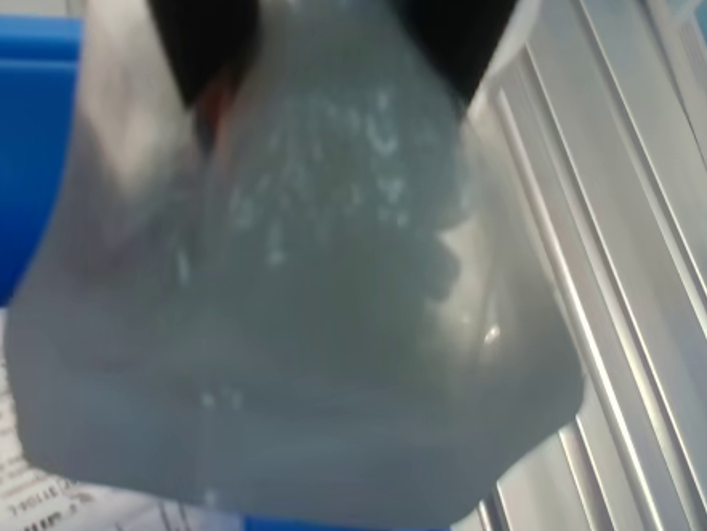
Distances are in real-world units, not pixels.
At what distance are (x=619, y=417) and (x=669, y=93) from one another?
0.171m

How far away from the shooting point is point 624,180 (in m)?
0.430

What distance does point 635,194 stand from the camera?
16.83 inches

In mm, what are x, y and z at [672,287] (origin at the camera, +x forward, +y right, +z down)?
(408, 129, 9)

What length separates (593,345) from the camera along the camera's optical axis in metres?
0.382

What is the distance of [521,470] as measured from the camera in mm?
348

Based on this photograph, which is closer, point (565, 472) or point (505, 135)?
point (565, 472)

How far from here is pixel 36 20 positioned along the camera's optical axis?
0.221m

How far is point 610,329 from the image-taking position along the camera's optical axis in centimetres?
38.9

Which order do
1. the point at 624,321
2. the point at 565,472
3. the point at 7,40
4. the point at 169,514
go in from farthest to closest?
the point at 624,321 > the point at 565,472 > the point at 169,514 > the point at 7,40

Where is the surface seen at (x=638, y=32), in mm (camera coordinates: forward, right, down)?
(479, 137, -112)

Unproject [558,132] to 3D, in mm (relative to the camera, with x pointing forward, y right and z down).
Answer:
(433, 90, -58)

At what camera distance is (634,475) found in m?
0.360

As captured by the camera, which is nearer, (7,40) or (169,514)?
(7,40)

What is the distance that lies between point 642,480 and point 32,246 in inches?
8.91

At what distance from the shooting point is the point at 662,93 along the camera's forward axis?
0.462 metres

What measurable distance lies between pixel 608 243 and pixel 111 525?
24.5 centimetres

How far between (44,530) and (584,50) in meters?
0.333

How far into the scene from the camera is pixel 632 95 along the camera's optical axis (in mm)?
456

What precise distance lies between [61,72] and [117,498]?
0.106 metres

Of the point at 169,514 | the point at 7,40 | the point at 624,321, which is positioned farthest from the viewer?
the point at 624,321

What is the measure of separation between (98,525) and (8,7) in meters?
0.226
